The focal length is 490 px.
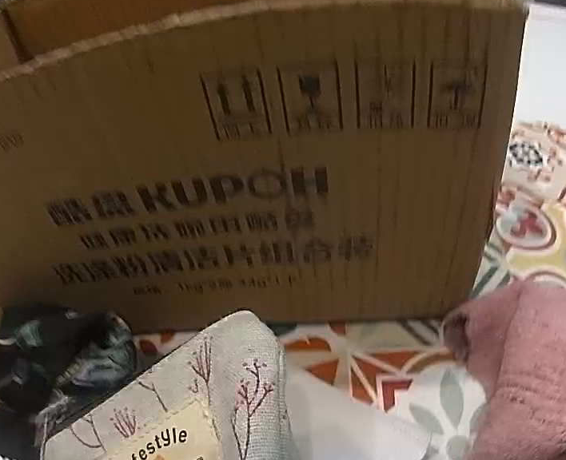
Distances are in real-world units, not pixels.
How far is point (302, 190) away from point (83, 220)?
82 millimetres

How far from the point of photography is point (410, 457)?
170mm

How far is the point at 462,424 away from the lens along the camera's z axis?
190 millimetres

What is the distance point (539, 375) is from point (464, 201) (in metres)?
0.067

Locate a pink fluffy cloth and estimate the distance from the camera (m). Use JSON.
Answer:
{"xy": [552, 414], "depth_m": 0.140}

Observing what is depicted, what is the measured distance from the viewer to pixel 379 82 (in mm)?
138

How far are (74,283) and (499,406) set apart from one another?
0.599 ft

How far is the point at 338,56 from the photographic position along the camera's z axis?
0.133 metres

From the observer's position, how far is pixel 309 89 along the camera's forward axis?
0.462 ft

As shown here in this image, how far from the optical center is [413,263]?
196 millimetres

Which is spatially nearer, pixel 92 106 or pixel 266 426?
pixel 266 426

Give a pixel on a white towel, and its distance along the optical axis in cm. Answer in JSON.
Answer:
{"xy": [352, 454], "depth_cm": 17.1}

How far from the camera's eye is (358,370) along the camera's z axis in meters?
0.214

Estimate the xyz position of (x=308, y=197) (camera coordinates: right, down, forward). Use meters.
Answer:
(0.009, -0.011, 0.172)

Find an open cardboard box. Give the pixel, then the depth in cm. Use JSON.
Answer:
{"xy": [217, 158], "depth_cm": 15.9}

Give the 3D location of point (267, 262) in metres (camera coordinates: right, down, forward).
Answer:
(-0.006, 0.013, 0.197)

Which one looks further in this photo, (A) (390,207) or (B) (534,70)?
(B) (534,70)

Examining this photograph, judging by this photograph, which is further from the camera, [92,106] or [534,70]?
[534,70]

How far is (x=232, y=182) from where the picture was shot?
167 millimetres

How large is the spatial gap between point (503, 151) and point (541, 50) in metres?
0.389
